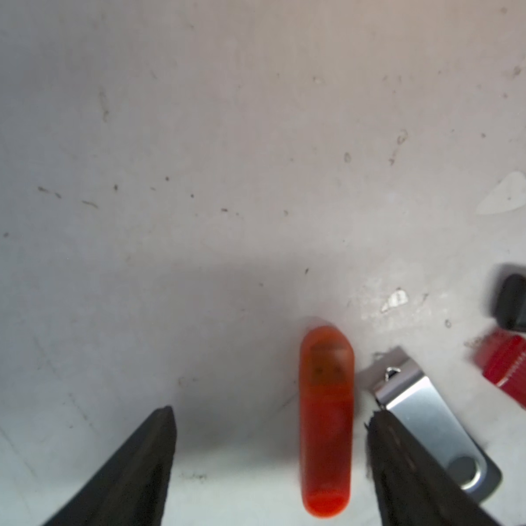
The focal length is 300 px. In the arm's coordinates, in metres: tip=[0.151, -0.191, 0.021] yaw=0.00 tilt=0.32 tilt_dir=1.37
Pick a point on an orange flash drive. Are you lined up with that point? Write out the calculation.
Orange flash drive: pixel (327, 419)
Spot straight below the gripper: (276, 409)
Offset right in the picture ~ 0.015 m
Offset up in the picture ~ 0.005 m, ignoring height (the point only appears below the landing spot because of the viewpoint)
Picture right, in the arm's axes = (cos(yaw), sin(yaw)) = (cos(0.00), sin(0.00)) = (1.000, 0.000)
Picture up, in the arm's axes = (-sin(yaw), cos(yaw)) = (0.000, 1.000)
Move = offset right * picture right + offset up * picture up = 0.015 * (1.000, 0.000) + 0.005 * (0.000, 1.000) = (0.015, 0.005) m
Target = tip + move = (0.151, -0.191) + (0.015, 0.005) = (0.166, -0.186) m
Distance to move = sqrt(0.015**2 + 0.005**2) = 0.016 m
Lined up (within 0.02 m)? 0.016 < 0.02, so yes
